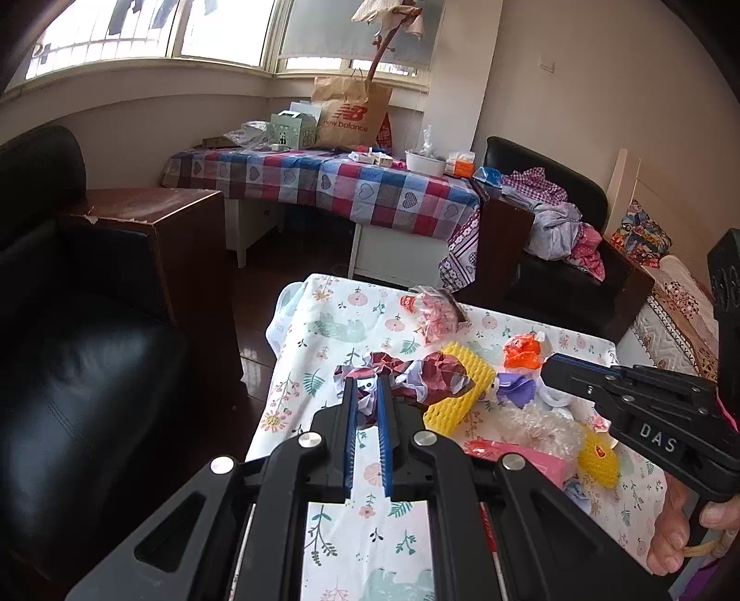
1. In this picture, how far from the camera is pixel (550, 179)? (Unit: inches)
43.9 inches.
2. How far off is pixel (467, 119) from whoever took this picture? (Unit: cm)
114.2 centimeters.
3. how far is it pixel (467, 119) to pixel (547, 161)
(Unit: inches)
18.8 inches.
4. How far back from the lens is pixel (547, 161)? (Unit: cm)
112.0 centimeters.
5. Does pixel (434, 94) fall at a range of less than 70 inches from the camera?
Yes.
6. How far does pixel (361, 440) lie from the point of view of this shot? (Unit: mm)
217 millimeters.
